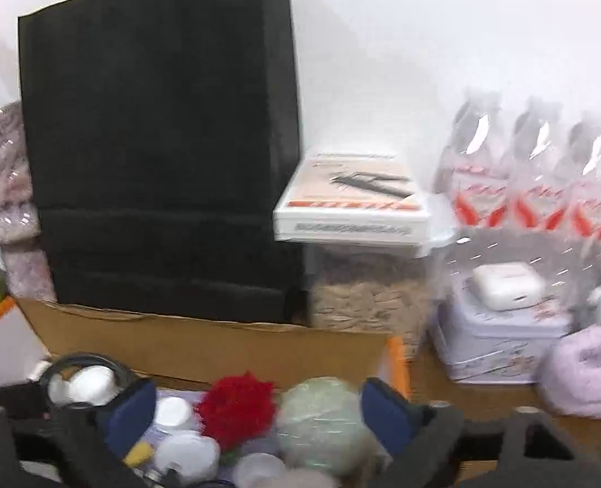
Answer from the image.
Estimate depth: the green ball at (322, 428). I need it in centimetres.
21 cm

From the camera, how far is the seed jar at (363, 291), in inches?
12 in

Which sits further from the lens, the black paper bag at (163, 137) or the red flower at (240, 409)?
The black paper bag

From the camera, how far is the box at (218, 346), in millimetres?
280 mm

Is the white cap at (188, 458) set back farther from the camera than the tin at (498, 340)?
No

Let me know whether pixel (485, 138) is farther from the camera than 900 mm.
No

